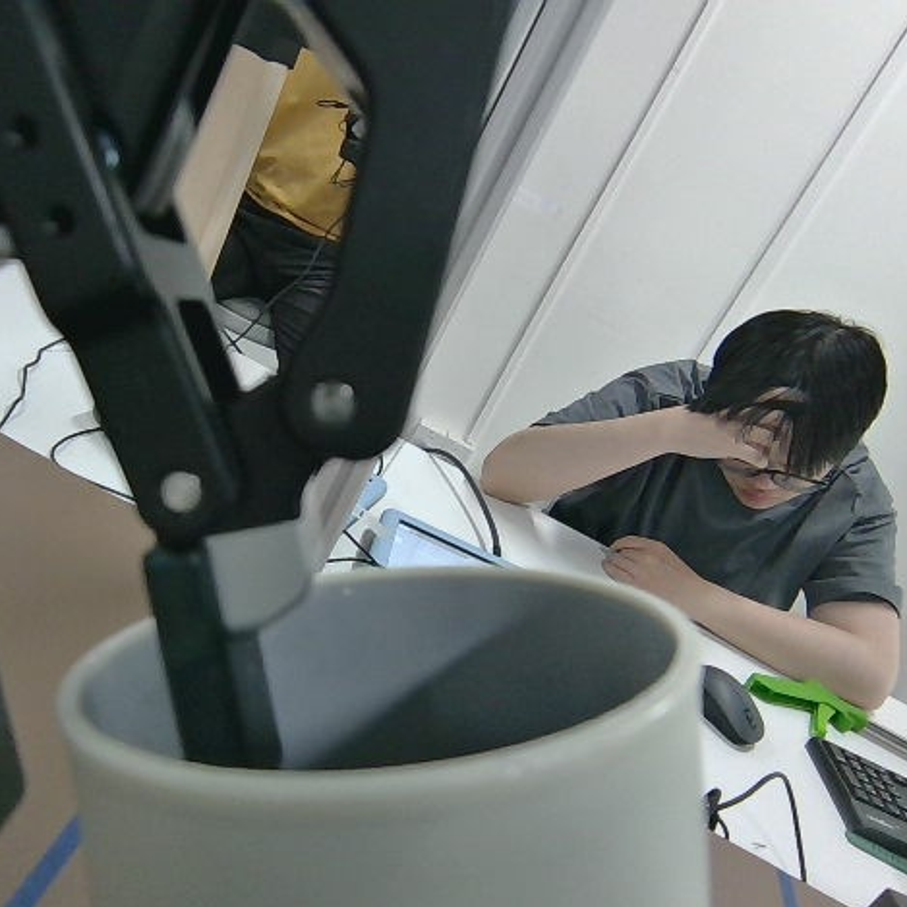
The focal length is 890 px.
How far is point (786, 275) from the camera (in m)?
2.242
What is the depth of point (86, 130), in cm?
10.5
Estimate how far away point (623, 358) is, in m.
2.404
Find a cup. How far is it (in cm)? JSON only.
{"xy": [490, 726], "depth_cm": 14.9}
